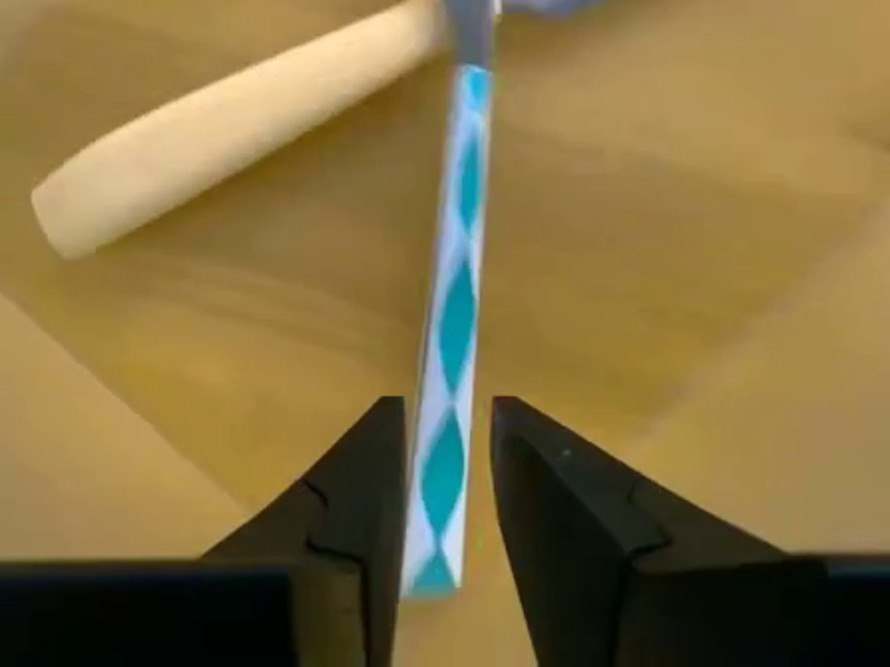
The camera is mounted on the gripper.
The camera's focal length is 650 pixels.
(1) Planning a pinch grasp: is the wooden handle at pixel (233, 118) narrower than the 0.04 m finger gap? (yes/no)
Solution: Yes.
(2) What depth does the camera see the wooden handle at pixel (233, 118) at? Report lengths in metres.
Solution: 0.132 m.
(3) The wooden handle at pixel (233, 118) — how long is it? Report lengths in metres.
Solution: 0.096 m.
